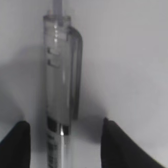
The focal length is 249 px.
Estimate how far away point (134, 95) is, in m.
0.11
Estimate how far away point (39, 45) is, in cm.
10.3
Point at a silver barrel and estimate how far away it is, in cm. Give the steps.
Location: (60, 112)
Endpoints: (46, 94), (79, 94)
Size in the image = 79 - 46 = 33 px
Physical size ~ 1.5 cm
Depth = focal length * physical size / size in the image = 249 * 1.5 / 33 = 11.3 cm
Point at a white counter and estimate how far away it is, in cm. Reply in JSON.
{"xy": [152, 36], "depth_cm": 10.4}
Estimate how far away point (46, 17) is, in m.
0.10
